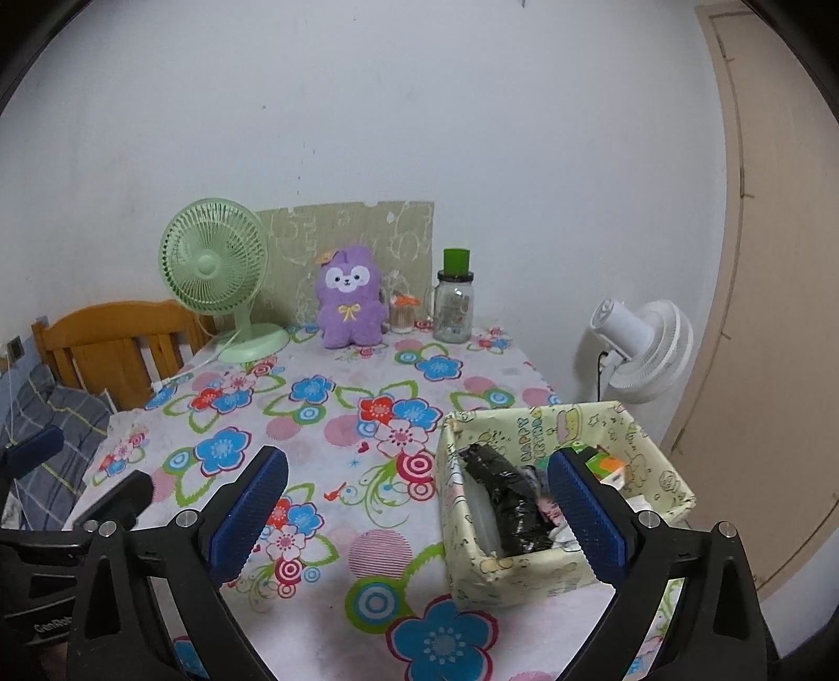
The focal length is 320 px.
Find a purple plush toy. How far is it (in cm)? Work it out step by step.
Position in the image: (351, 315)
Edge pixels: (318, 299), (378, 294)
Size in pixels = √((378 - 318)² + (299 - 294)²) = 60 px
Actual size ≈ 12.4 cm
Depth = focal length × actual size / size in pixels = 320 × 12.4 / 60 = 66.1 cm
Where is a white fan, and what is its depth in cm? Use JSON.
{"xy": [651, 341], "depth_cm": 63.7}
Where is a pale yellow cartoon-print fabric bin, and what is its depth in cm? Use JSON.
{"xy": [525, 436], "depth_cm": 29.5}
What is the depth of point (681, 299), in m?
0.812
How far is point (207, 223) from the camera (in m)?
0.418
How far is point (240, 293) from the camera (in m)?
0.502
